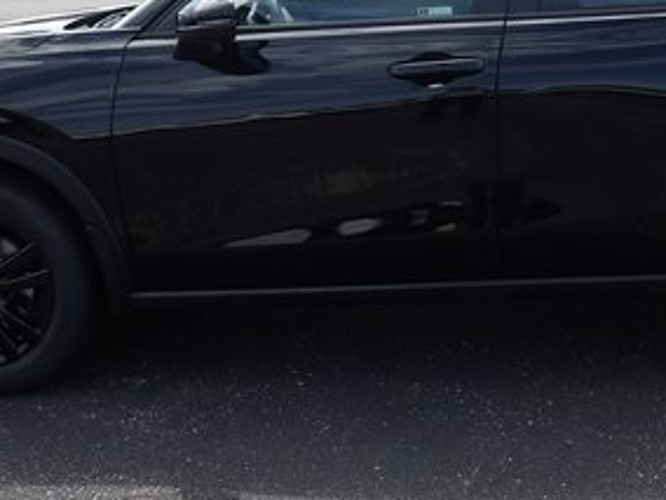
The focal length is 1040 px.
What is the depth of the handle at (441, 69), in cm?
301.0
